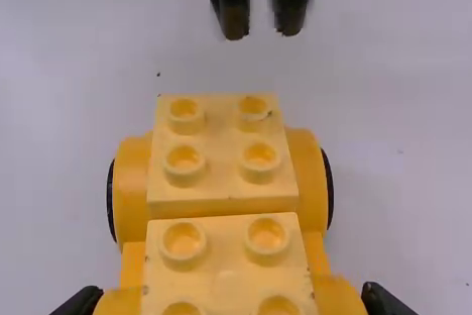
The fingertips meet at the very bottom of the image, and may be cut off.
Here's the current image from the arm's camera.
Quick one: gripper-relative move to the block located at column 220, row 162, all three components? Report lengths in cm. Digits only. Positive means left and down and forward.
[+0.2, -3.4, +0.9]
